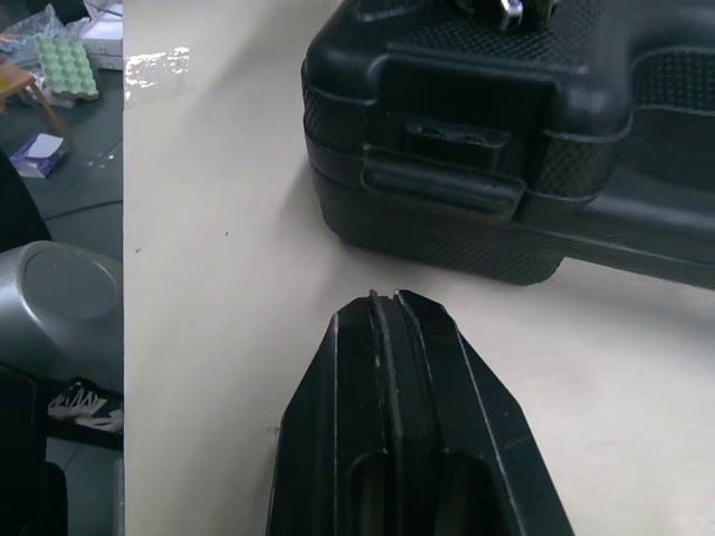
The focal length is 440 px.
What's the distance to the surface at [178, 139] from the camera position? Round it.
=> 16 centimeters
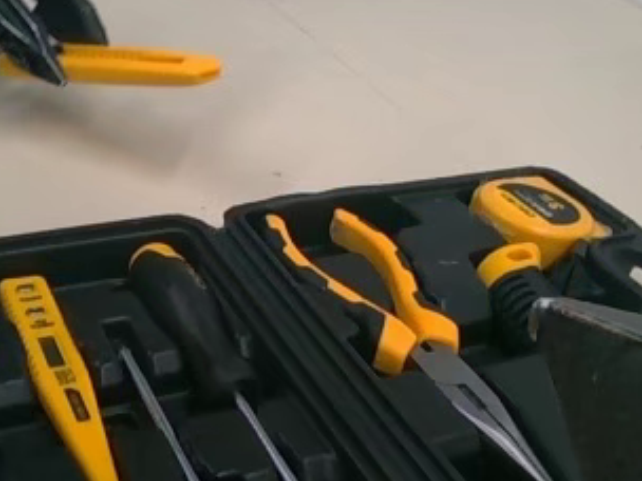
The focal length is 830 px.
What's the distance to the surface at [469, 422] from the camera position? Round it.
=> 27 centimeters
